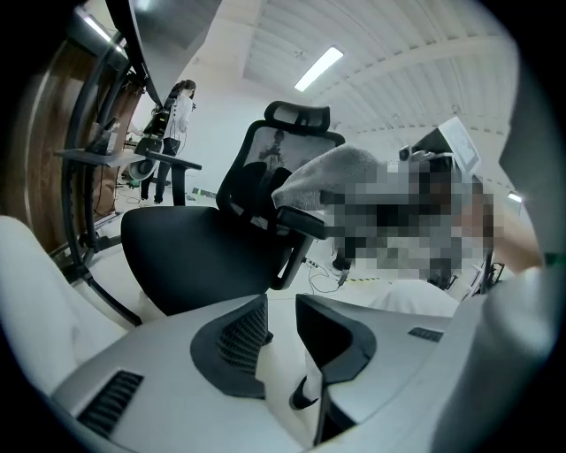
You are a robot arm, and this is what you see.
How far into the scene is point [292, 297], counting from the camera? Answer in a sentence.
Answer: Measured from the camera, point [292, 297] is 100.4 cm away.
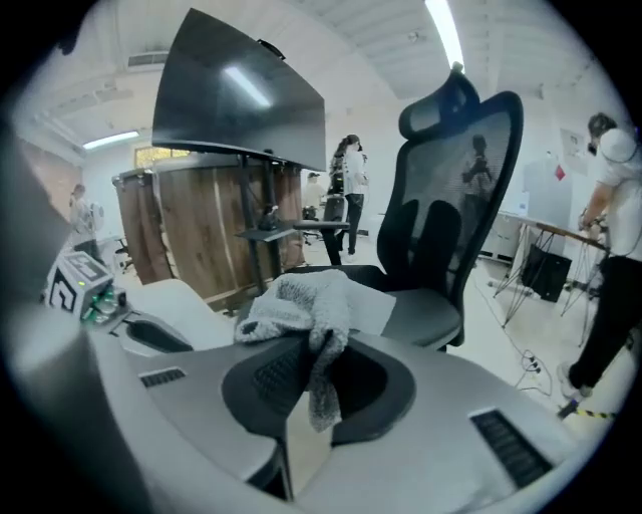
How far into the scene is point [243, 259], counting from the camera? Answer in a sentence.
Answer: Measured from the camera, point [243, 259] is 100.3 cm away.
